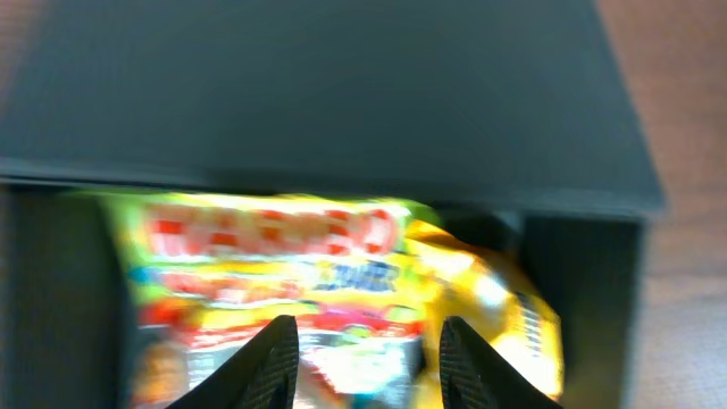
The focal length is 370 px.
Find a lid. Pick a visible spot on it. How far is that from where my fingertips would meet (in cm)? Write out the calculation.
Where the fingertips would meet: pixel (362, 335), depth ≈ 9.5 cm
Lid: pixel (423, 100), depth ≈ 11.9 cm
Forward = object depth − fingertip depth = 11.9 − 9.5 = 2.4 cm
Right of the fingertips ≈ 1.9 cm
Down from the fingertips ≈ -6.7 cm
Total distance = √(forward² + right² + down²) = √(2.4² + 1.9² + (-6.7)²) = 7.4 cm
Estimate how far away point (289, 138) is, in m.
0.107
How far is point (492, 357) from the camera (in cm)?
7.0
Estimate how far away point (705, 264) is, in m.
0.218
